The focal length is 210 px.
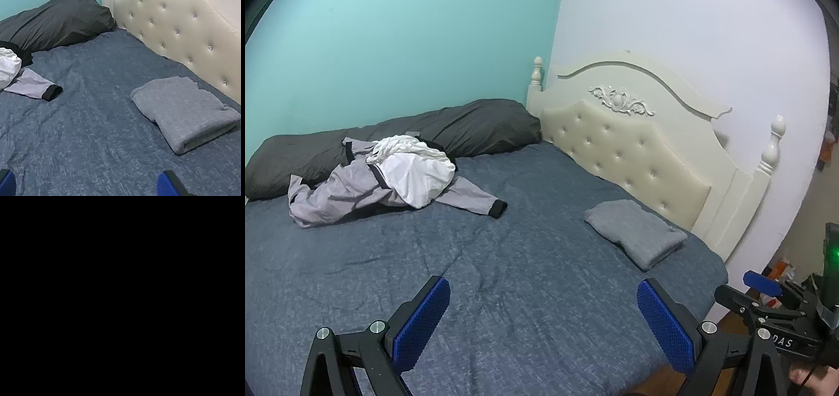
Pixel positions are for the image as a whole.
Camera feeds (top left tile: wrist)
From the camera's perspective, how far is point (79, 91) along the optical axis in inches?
29.88

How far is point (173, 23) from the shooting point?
836mm

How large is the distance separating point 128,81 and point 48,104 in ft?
1.004

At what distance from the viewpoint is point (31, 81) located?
0.786 metres

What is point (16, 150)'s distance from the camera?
0.513m

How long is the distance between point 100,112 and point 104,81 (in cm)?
18.6

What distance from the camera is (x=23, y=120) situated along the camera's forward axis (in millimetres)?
618

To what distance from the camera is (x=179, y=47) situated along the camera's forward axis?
85.3 cm

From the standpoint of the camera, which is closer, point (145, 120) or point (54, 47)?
point (145, 120)

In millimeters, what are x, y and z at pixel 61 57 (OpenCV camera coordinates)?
(-290, -206, 1019)

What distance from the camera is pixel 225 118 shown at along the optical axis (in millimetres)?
491

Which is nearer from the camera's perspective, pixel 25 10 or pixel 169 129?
pixel 169 129

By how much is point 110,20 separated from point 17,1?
0.589 metres

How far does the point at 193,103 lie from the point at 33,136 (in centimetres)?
46.8

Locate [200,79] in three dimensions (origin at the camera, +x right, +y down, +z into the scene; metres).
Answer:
(0.302, -0.073, 0.763)

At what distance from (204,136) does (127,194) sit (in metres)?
0.232

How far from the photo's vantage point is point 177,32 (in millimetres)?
837

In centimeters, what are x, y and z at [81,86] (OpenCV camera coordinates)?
(-14.5, -4.3, 79.0)

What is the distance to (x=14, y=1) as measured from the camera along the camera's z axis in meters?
1.103

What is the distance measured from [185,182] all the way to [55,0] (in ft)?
3.887

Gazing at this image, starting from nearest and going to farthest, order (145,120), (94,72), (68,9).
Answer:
1. (145,120)
2. (94,72)
3. (68,9)

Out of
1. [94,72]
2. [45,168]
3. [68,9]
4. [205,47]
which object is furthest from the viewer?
[68,9]

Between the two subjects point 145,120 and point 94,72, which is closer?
point 145,120
